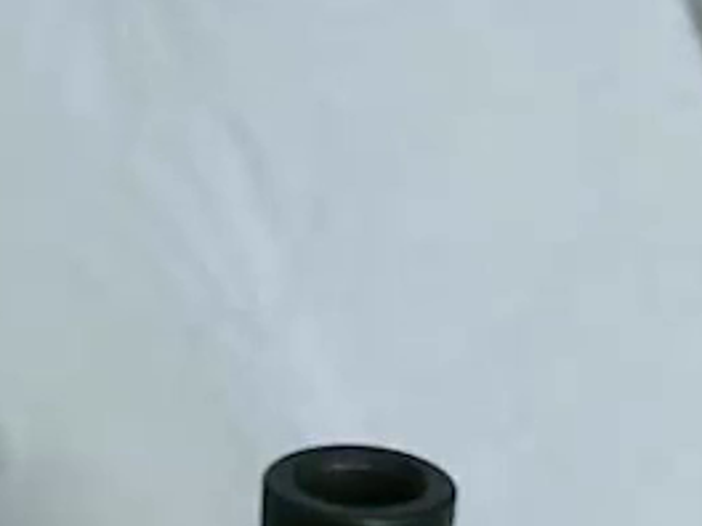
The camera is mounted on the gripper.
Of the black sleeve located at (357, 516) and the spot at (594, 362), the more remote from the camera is the spot at (594, 362).
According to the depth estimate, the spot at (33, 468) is 23.3 cm from the camera.
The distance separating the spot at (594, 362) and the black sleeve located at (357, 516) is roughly 12.5 cm.
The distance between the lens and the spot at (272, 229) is 24.5 cm.
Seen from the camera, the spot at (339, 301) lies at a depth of 24.1 cm.
